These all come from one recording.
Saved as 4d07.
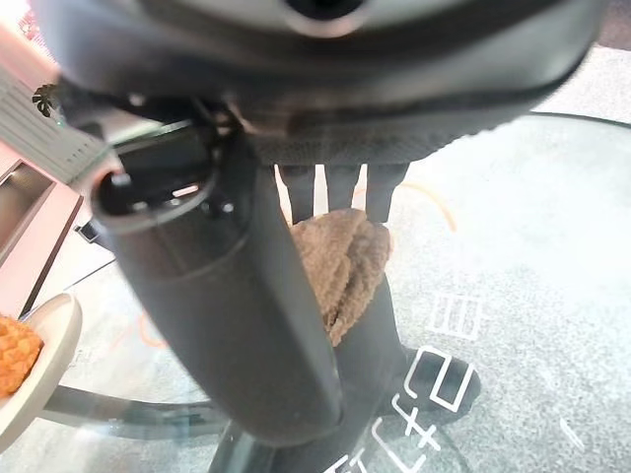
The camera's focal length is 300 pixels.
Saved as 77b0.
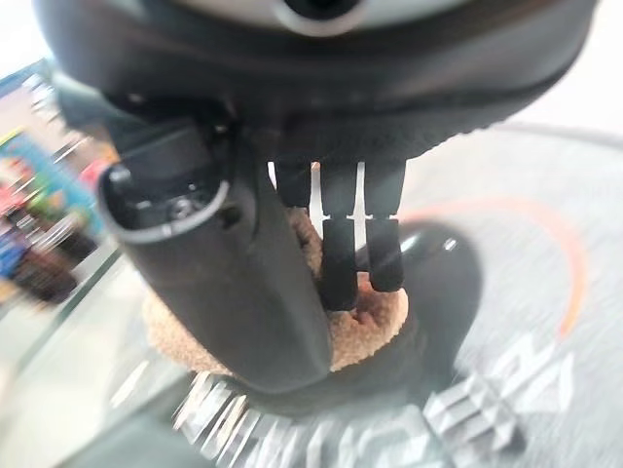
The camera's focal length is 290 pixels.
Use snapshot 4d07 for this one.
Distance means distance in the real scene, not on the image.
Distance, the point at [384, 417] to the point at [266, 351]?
Estimated: 9.4 cm.
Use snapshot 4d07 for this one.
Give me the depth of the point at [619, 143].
About 14.3 cm from the camera.
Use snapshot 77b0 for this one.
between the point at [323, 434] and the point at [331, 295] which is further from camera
I think the point at [323, 434].
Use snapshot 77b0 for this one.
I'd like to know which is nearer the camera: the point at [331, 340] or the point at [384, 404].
the point at [331, 340]
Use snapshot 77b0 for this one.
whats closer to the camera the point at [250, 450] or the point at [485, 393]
The point at [485, 393] is in front.
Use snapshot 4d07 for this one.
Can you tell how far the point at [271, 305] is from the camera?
That's 6.0 cm.
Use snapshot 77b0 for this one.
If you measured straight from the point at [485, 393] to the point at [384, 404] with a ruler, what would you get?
Roughly 4.1 cm in a straight line.
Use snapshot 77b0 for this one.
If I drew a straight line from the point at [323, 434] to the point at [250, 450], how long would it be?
Around 4.1 cm, point to point.
